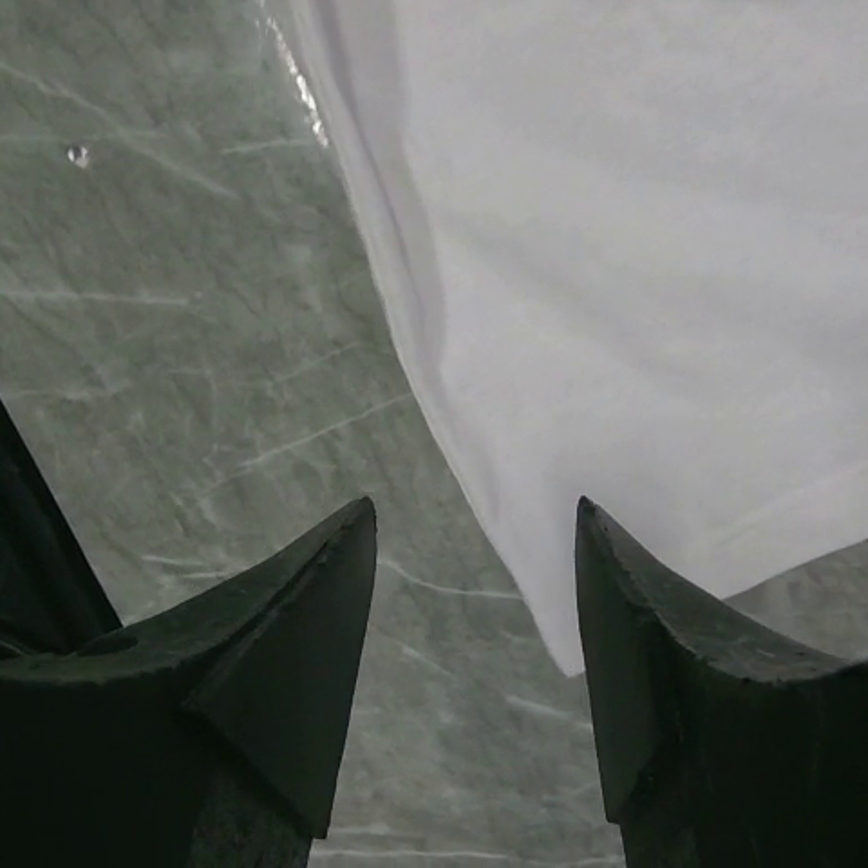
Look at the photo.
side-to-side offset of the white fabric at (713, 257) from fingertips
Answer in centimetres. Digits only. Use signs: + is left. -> -7.0
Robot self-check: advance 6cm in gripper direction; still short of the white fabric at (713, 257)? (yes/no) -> yes
